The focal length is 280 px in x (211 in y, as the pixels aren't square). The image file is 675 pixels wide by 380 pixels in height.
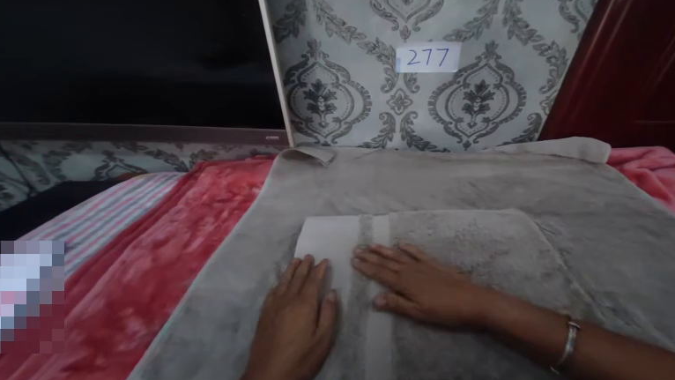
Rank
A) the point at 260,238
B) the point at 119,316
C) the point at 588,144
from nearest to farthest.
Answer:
1. the point at 119,316
2. the point at 260,238
3. the point at 588,144

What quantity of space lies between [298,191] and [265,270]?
8.75 inches

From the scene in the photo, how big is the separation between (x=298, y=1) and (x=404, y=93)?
0.959 ft

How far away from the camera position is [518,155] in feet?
2.000

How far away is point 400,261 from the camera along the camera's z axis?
391 millimetres

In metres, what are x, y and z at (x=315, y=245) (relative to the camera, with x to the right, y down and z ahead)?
(-0.029, 0.103, 0.449)

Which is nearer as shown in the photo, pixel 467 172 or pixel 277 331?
pixel 277 331

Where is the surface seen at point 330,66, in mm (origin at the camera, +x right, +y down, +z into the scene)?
(-14, -332, 545)

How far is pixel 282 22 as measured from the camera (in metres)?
0.496

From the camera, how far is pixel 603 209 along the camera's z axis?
0.489 metres

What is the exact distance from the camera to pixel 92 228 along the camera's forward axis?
1.963 ft

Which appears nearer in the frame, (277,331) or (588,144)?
(277,331)

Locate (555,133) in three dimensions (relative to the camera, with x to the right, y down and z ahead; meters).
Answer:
(0.529, -0.177, 0.600)

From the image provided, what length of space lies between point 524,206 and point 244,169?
59.3 centimetres

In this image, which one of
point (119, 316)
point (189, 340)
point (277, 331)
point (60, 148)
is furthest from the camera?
point (60, 148)

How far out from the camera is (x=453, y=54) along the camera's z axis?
49.8 cm

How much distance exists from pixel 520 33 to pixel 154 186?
883mm

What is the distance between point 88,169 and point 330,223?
743 mm

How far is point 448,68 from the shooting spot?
52.2 centimetres

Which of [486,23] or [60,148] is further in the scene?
[60,148]

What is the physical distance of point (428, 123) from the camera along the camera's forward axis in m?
0.625

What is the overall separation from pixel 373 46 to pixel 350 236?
46.4 centimetres

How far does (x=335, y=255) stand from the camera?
42.5cm
